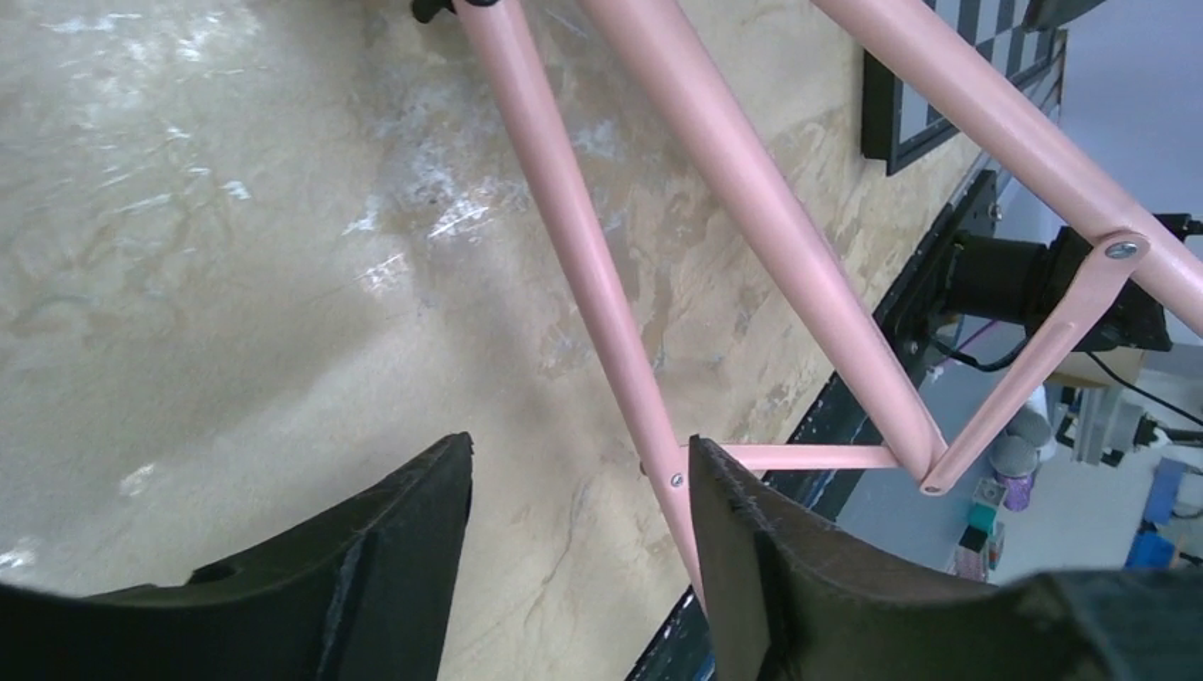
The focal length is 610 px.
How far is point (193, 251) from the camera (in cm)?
14.2
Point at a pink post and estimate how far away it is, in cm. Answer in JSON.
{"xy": [565, 197], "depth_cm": 14.5}
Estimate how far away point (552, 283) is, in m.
0.22
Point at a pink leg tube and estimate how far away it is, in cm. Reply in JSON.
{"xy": [712, 121], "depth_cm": 15.3}
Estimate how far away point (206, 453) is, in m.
0.15
